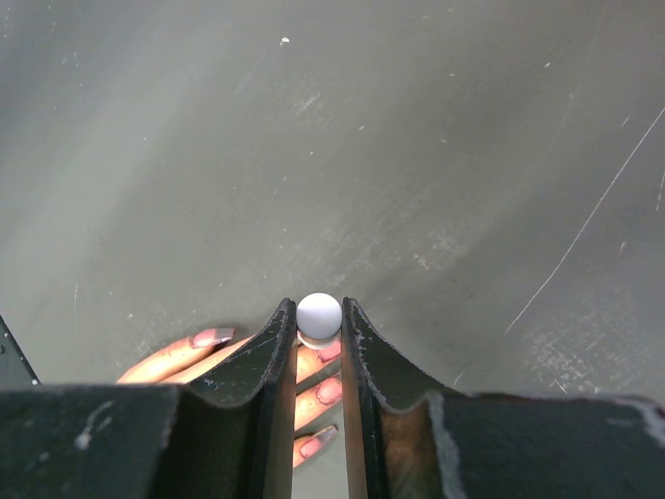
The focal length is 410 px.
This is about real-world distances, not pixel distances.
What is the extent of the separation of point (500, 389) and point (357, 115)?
0.453ft

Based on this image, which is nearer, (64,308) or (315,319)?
(315,319)

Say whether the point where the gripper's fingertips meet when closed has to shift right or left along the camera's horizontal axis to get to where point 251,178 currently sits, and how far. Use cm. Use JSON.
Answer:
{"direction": "left", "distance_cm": 3.9}

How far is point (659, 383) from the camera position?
0.152 m

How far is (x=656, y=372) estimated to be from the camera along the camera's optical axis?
0.498 feet

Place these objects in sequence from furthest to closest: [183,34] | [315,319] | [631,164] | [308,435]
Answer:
1. [183,34]
2. [308,435]
3. [631,164]
4. [315,319]

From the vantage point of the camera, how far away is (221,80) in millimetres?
221

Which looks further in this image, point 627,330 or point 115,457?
point 627,330

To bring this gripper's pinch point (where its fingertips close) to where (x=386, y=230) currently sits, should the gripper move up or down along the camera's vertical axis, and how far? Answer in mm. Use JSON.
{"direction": "up", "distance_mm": 31}

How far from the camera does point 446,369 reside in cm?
18.1

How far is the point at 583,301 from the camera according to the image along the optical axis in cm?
16.0

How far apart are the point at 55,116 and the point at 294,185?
190 millimetres

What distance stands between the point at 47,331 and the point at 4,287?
0.055m

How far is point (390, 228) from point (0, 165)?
297 mm

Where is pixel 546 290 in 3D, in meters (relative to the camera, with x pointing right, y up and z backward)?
(0.087, -0.015, -0.165)

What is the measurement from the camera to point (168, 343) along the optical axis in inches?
9.48

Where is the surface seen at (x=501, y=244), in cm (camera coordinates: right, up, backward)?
(7.1, 0.3, -17.1)

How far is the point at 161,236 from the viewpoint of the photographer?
240 mm

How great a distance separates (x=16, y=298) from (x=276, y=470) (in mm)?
311

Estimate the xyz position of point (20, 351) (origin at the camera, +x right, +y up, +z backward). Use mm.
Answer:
(-228, -72, -294)

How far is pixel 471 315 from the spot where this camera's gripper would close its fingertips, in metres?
0.070

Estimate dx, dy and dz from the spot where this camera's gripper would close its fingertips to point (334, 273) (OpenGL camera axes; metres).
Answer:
(0.004, 0.010, -0.051)

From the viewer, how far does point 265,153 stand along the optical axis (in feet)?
0.695

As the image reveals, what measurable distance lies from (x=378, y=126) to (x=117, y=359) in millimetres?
214

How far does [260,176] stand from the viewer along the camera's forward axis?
0.701 ft

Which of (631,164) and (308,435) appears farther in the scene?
(308,435)

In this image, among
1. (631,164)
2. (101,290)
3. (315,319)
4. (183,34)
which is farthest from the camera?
(101,290)
